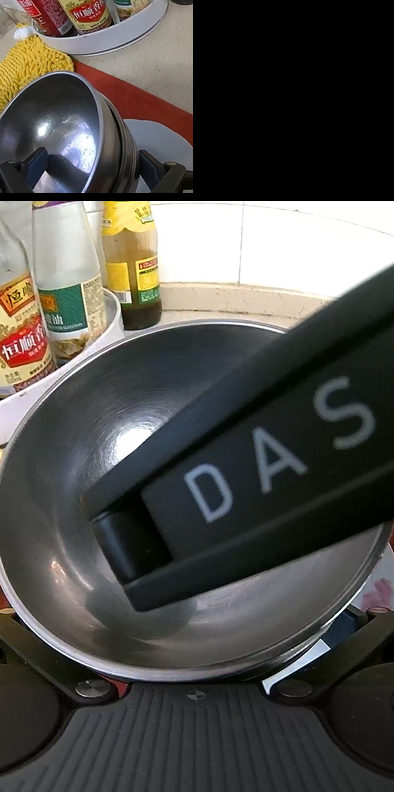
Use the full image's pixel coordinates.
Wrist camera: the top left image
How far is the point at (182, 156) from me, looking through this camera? 16.9 cm
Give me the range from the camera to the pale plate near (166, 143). 18.2 cm
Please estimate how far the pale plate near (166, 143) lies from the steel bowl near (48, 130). 11.6 cm
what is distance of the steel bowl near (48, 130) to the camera 16.0 cm
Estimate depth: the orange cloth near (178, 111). 22.1 cm
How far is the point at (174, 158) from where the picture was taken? 17.2 cm
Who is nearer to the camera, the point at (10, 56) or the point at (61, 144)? the point at (61, 144)
